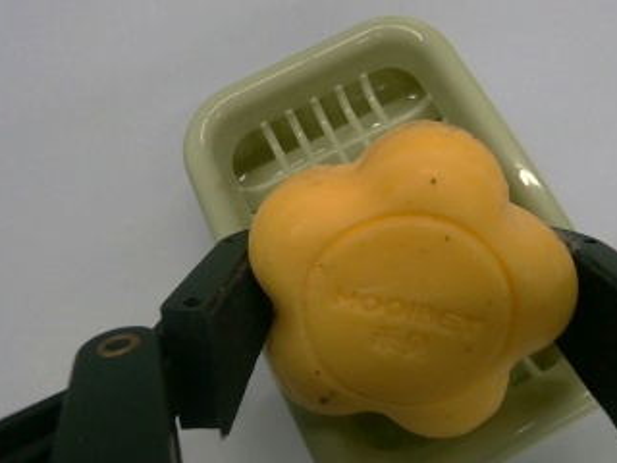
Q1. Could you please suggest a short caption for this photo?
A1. A gripper holds an object over a dish on a pale surface.

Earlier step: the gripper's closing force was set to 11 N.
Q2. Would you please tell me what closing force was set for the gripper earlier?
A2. 11 N.

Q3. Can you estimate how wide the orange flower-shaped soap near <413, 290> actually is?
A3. 52 millimeters

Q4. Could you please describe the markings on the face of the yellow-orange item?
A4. It has a circular outline with faint raised lettering inside, and a few small dark specks are scattered over it.

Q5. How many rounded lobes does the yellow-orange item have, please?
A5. Five lobes.

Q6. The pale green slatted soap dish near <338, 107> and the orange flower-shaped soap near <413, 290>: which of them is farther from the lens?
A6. The pale green slatted soap dish

